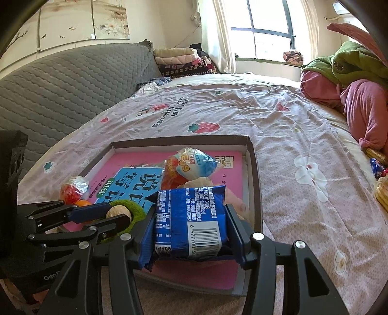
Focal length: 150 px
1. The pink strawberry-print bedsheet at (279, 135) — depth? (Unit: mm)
approx. 277 millimeters
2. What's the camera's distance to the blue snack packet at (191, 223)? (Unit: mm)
approx. 97 millimeters
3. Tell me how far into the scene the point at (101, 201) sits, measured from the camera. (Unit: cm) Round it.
approx. 21 centimeters
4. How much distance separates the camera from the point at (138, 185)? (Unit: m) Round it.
approx. 0.22 meters
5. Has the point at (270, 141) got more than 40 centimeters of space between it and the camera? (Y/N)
N
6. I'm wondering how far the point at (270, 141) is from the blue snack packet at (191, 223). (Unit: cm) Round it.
approx. 25 centimeters
